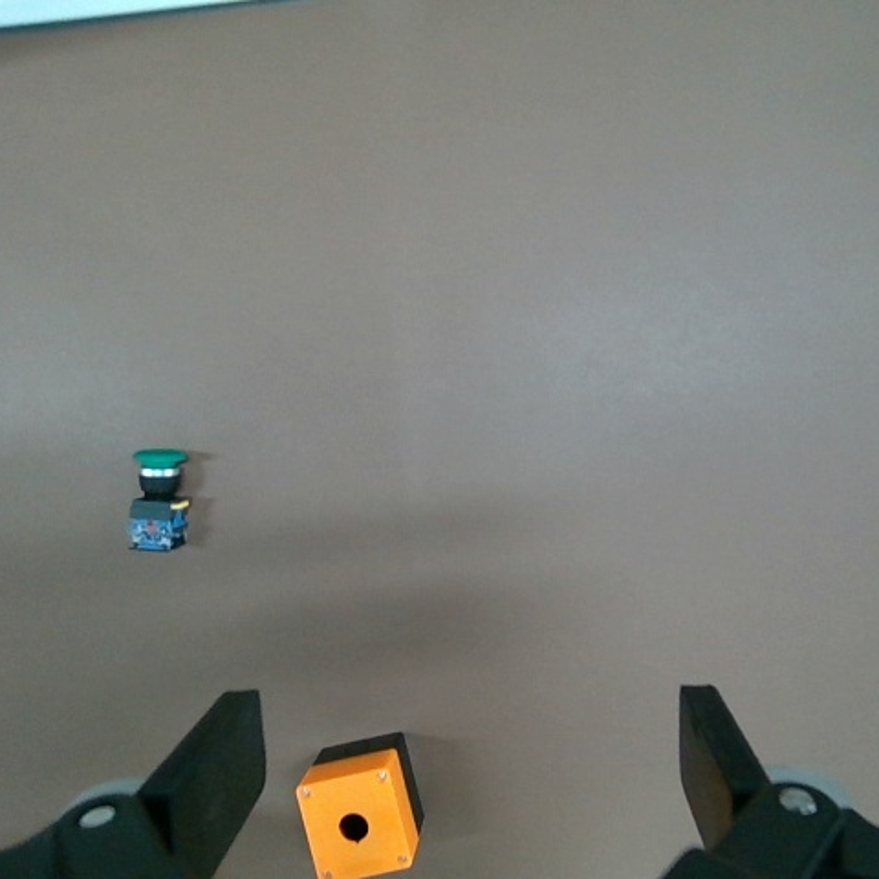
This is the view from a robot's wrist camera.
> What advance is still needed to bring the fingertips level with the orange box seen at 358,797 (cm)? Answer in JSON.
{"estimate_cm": 33.2}
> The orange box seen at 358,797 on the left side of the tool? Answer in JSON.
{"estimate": true}
